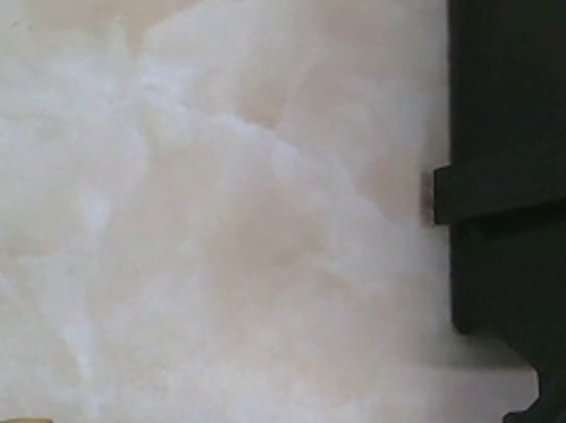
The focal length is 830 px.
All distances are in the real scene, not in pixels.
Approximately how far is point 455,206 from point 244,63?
0.060 m

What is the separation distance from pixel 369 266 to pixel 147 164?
2.27 inches

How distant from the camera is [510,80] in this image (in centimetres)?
19.5

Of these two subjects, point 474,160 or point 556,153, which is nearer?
point 556,153

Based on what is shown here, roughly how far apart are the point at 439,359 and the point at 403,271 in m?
0.023

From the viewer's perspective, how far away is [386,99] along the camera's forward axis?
0.659ft

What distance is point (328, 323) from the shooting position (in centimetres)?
17.8

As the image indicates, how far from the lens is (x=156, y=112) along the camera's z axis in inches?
6.40

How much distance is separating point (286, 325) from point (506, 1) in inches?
3.90

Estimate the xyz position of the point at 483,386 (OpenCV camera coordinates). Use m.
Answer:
(0.050, 0.044, 0.203)

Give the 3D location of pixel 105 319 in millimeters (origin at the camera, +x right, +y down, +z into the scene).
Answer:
(-30, 19, 150)

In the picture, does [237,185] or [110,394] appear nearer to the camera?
[110,394]

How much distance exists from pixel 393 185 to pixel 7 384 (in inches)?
3.84

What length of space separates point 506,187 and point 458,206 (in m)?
0.015

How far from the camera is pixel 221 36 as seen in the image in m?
0.174

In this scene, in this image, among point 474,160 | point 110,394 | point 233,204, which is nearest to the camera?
point 110,394

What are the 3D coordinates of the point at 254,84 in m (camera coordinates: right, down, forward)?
(-0.006, -0.027, 0.178)

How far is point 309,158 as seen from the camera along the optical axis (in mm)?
183

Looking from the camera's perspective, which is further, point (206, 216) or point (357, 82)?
point (357, 82)

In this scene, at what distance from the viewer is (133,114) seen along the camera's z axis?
159mm

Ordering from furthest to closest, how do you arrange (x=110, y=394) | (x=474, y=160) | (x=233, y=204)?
(x=474, y=160), (x=233, y=204), (x=110, y=394)

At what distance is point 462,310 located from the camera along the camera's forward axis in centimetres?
19.7

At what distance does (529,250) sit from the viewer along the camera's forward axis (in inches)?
7.08
